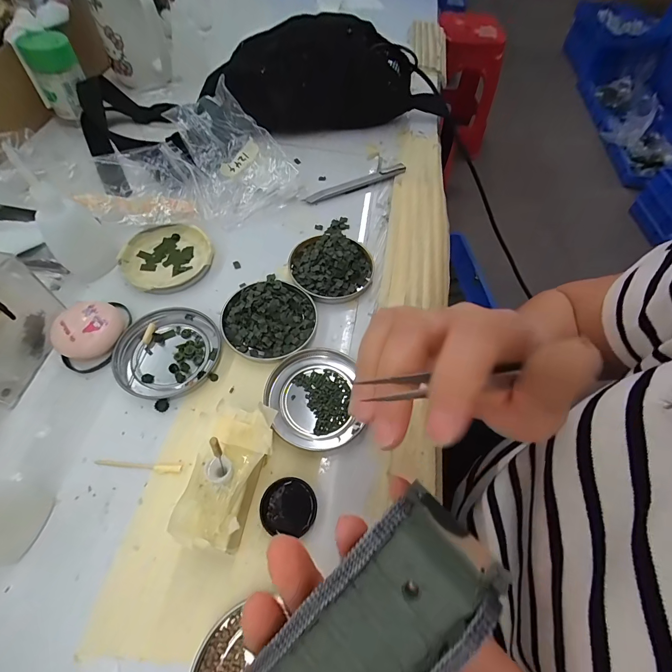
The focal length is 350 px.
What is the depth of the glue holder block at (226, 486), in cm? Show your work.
Opposite edges: (244, 409), (198, 547)
True size ≈ 9.3 cm
Apparent size = √((244 - 198)² + (547 - 409)²) = 145 px
Depth = focal length · true size / apparent size = 350 · 9.3 / 145 = 22.4 cm
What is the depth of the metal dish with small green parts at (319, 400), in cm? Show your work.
Opposite edges: (313, 348), (313, 451)
True size ≈ 7.8 cm
Apparent size = 451 - 348 = 103 px
Depth = focal length · true size / apparent size = 350 · 7.8 / 103 = 26.5 cm
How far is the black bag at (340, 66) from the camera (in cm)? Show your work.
Opposite edges: (199, 95), (427, 77)
True size ≈ 28.5 cm
Apparent size = √((427 - 199)² + (95 - 77)²) = 229 px
Depth = focal length · true size / apparent size = 350 · 28.5 / 229 = 43.6 cm
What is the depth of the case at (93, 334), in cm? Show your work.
Opposite edges: (50, 326), (127, 326)
True size ≈ 6.0 cm
Apparent size = 127 - 50 = 77 px
Depth = focal length · true size / apparent size = 350 · 6.0 / 77 = 27.3 cm
